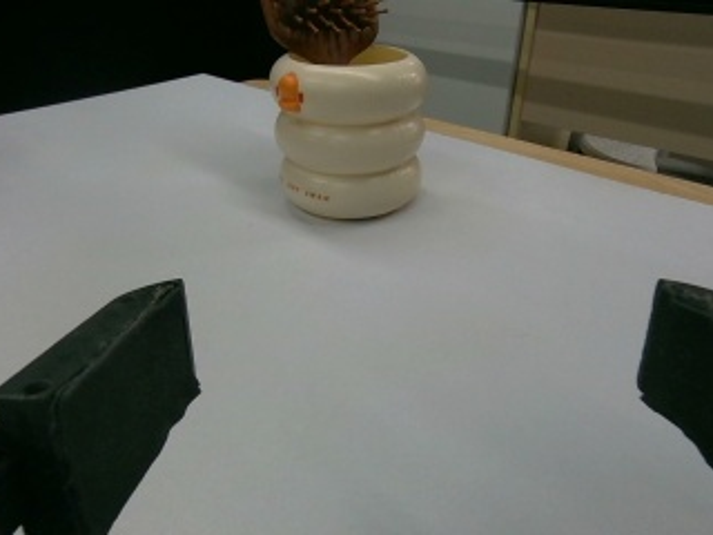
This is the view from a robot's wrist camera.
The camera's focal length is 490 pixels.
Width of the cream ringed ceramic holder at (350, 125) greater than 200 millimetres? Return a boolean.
false
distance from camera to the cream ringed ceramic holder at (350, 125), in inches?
11.6 inches
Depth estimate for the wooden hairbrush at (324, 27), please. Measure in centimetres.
30.4 centimetres
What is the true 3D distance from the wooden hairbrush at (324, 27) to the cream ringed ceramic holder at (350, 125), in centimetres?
6.8 centimetres
